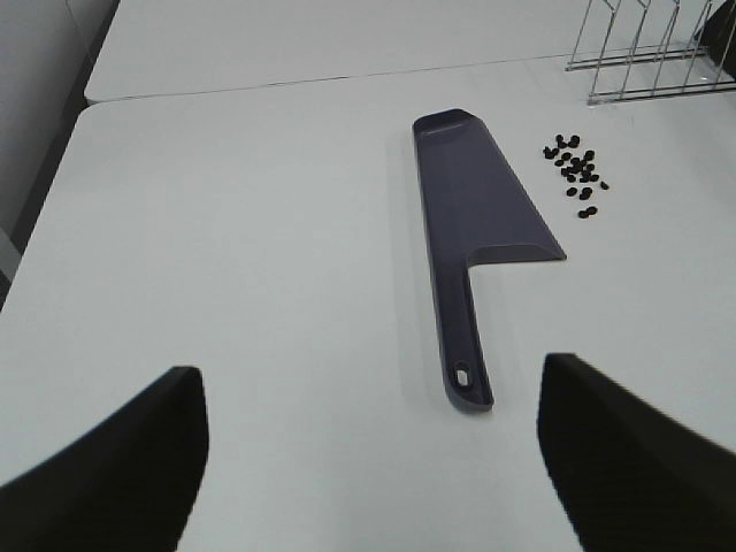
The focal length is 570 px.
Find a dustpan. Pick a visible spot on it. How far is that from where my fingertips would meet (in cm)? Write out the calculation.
Where the fingertips would meet: at (365, 400), depth ≈ 12.1 cm
Dustpan: at (477, 219), depth ≈ 48.2 cm
Ahead = object depth − fingertip depth = 48.2 − 12.1 = 36.1 cm
Right of the fingertips ≈ 9.5 cm
Down from the fingertips ≈ -5.9 cm
Total distance = √(ahead² + right² + down²) = √(36.1² + 9.5² + (-5.9)²) = 37.8 cm
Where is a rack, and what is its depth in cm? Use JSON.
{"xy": [656, 52], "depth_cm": 64.0}
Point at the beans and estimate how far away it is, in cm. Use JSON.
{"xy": [575, 173], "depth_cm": 51.7}
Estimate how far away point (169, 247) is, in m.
0.48
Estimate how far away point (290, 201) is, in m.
0.51
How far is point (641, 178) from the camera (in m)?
0.51
